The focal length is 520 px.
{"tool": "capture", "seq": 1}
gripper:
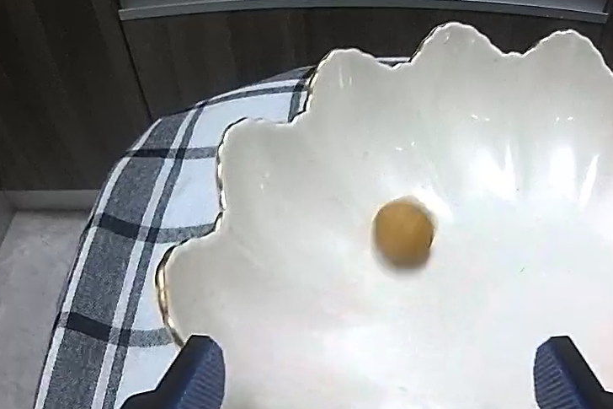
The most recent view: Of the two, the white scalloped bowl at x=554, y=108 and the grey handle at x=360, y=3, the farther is the grey handle.
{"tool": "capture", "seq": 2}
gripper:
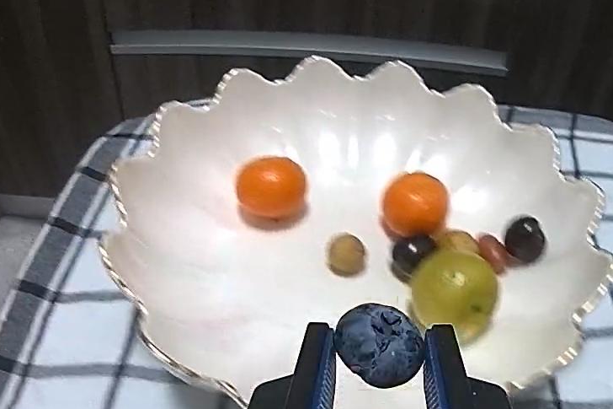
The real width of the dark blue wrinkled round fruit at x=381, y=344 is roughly 22mm.
